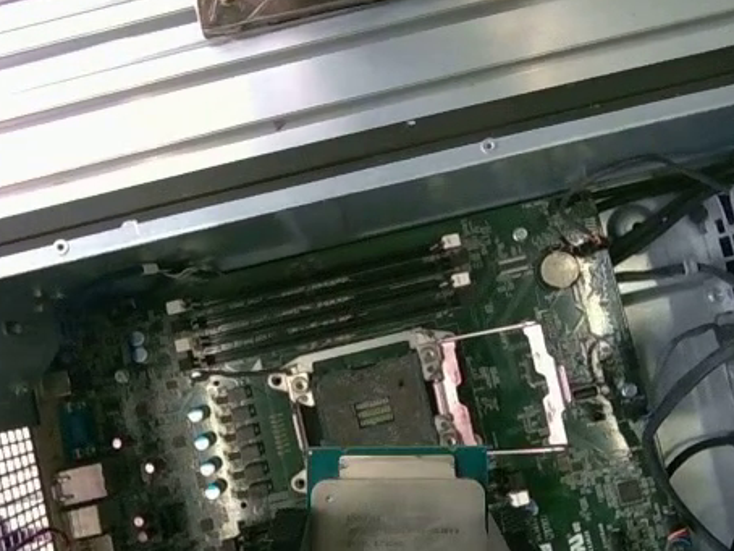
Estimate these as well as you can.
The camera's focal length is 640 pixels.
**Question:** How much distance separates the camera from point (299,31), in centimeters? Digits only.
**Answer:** 38.6

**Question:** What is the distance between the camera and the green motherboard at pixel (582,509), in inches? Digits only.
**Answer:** 13.2

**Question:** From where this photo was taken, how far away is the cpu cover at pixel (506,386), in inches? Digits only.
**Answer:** 13.4

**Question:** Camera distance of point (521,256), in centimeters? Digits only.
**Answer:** 34.8

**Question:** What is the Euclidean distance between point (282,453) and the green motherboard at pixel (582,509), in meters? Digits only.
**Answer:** 0.161

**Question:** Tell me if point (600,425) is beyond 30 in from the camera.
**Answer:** No.

